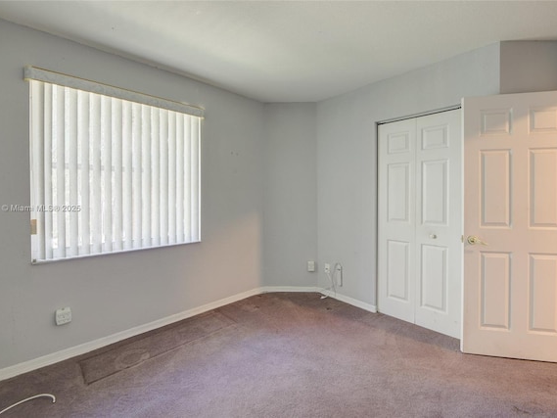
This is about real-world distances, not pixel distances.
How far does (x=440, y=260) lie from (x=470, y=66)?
68.4 inches

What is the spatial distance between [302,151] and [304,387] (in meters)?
2.74

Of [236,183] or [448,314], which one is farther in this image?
[236,183]

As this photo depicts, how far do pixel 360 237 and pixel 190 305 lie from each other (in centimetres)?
205

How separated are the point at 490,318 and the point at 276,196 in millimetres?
2507

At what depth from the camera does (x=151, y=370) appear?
2.08 meters

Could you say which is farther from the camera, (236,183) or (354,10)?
(236,183)

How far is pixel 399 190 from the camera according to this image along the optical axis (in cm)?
308

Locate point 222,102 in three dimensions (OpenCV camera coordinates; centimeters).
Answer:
(-65, -124, 331)

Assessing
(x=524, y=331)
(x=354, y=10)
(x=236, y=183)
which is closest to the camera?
(x=354, y=10)

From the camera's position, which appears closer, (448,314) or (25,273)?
(25,273)

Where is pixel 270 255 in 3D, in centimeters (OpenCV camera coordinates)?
(-11, 62, 386)

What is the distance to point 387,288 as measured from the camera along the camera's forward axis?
3.20 meters

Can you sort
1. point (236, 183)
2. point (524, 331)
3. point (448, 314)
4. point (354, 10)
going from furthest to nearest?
point (236, 183) → point (448, 314) → point (524, 331) → point (354, 10)

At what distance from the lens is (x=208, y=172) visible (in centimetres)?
318

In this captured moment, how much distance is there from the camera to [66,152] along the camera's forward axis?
215 cm

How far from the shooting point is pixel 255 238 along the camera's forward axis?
372cm

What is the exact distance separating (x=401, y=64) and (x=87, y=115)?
2.78 meters

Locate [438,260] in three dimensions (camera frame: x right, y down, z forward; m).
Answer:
(1.52, 0.50, 2.81)

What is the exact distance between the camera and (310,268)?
3.85m

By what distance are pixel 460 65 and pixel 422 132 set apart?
0.62 meters

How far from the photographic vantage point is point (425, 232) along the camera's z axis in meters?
2.90

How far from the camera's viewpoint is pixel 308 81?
10.1 feet
